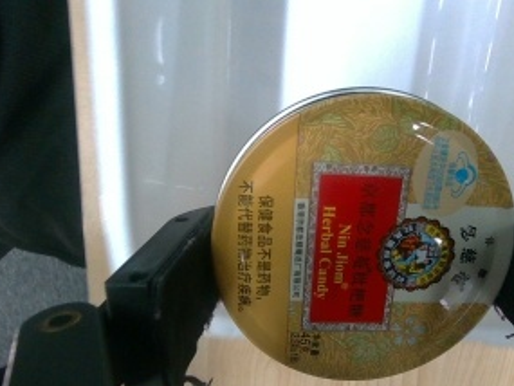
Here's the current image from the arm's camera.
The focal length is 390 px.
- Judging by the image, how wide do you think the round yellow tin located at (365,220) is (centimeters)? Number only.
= 6.6
